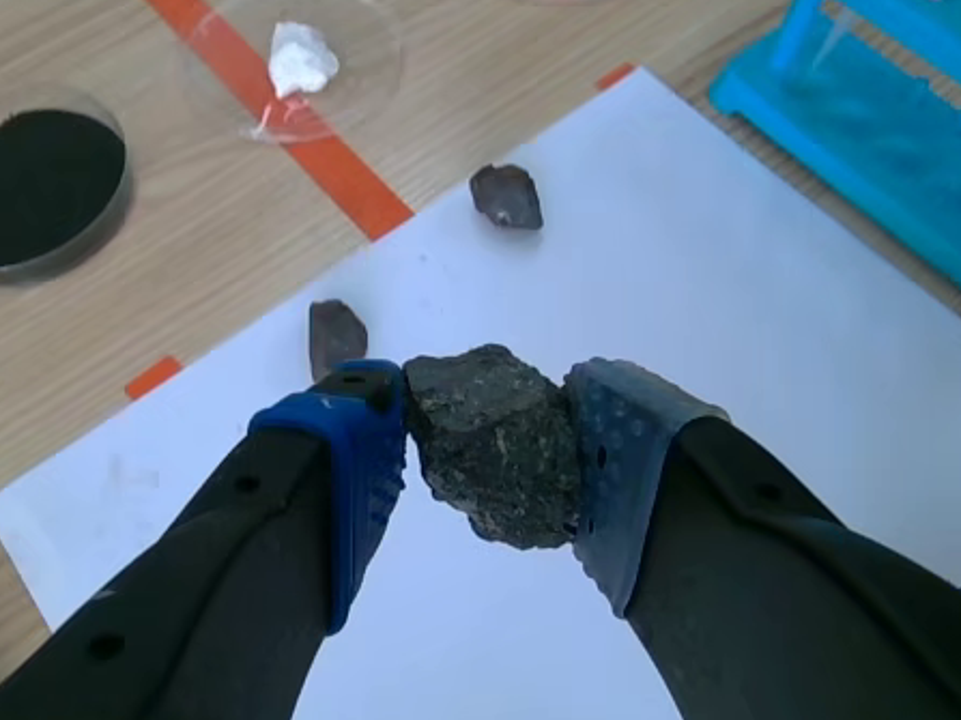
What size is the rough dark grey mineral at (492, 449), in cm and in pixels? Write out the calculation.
True span ≈ 3.3 cm
Opposite edges: (481, 347), (503, 543)
Span in the image = √((503 − 481)² + (543 − 347)²) = 197 px
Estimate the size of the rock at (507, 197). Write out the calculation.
True span ≈ 2.2 cm
Opposite edges: (474, 197), (536, 197)
Span in the image = 536 − 474 = 62 px
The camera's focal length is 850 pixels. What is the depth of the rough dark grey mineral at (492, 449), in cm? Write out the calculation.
Depth = focal length × true span ÷ span in the image = 850 × 3.3 ÷ 197 = 14.2 cm
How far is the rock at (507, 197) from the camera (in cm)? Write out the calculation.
Depth = focal length × true span ÷ span in the image = 850 × 2.2 ÷ 62 = 30.2 cm
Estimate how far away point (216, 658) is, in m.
0.083
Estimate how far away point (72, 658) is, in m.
0.075
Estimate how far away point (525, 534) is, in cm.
13.4
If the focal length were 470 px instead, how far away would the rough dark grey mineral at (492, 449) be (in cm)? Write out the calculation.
Depth = focal length × true span ÷ span in the image = 470 × 3.3 ÷ 197 = 7.9 cm
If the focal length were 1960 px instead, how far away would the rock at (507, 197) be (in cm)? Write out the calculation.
Depth = focal length × true span ÷ span in the image = 1960 × 2.2 ÷ 62 = 69.5 cm
